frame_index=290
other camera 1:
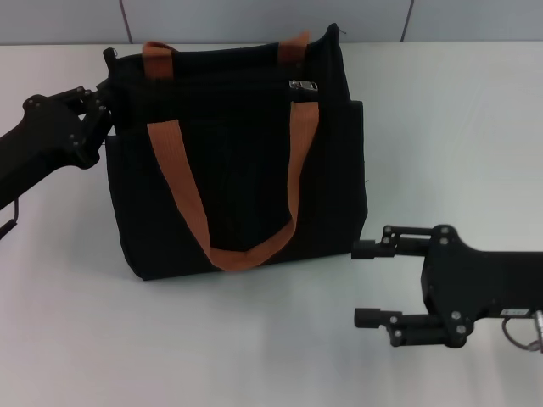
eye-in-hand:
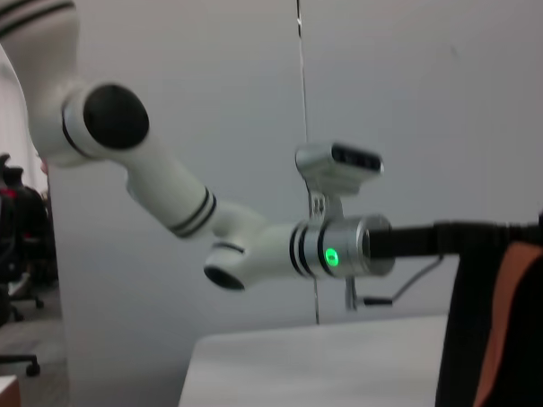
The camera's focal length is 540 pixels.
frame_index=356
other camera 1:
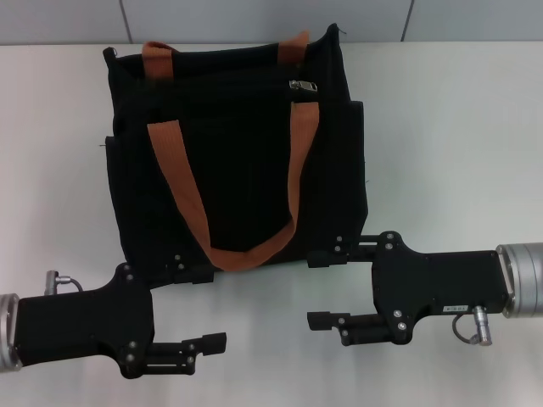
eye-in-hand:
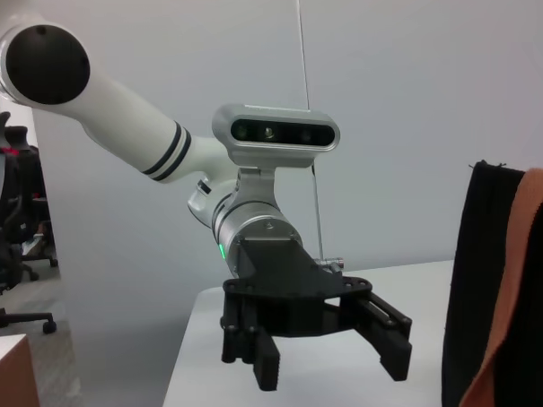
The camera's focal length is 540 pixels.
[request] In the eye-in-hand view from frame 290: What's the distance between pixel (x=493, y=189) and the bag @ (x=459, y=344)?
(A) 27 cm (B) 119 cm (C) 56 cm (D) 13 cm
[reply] C
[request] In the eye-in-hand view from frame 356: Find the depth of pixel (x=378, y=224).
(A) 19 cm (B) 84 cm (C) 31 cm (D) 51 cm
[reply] B
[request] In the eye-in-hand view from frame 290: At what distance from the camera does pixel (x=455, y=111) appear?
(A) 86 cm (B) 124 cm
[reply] A
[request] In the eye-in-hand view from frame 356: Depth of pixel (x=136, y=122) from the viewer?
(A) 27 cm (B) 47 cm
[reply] B
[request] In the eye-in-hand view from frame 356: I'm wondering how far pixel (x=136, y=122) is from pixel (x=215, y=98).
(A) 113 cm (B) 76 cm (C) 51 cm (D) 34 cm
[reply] D
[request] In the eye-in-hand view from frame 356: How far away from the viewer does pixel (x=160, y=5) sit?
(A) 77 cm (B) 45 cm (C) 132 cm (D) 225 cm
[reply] A
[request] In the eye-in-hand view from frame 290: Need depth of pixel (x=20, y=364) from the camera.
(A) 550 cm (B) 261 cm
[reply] B
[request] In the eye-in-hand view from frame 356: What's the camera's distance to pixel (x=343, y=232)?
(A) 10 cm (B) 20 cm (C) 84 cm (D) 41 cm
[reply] C
